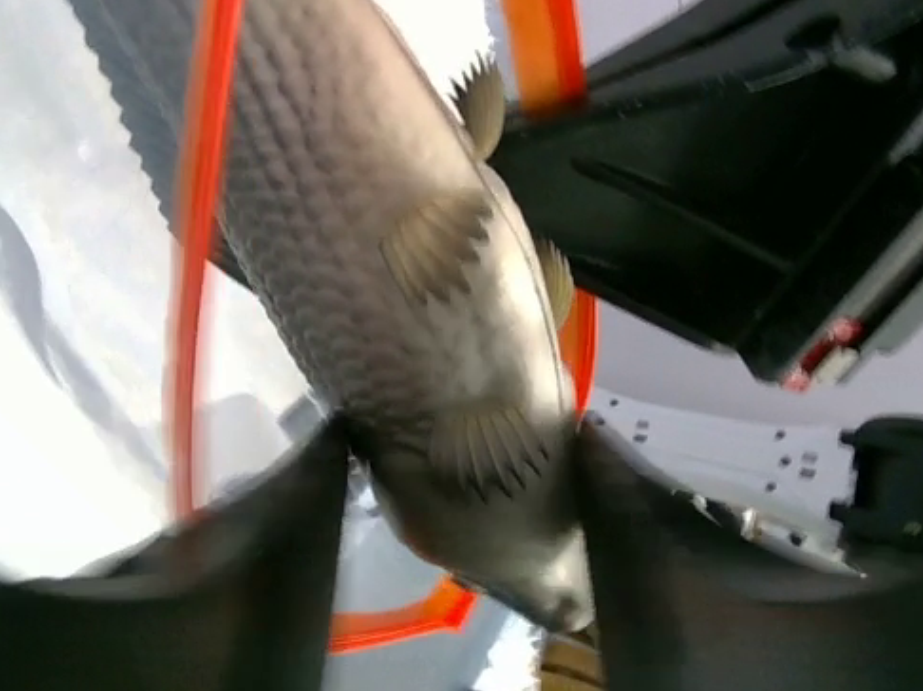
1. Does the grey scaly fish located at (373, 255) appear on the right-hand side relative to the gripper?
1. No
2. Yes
1. No
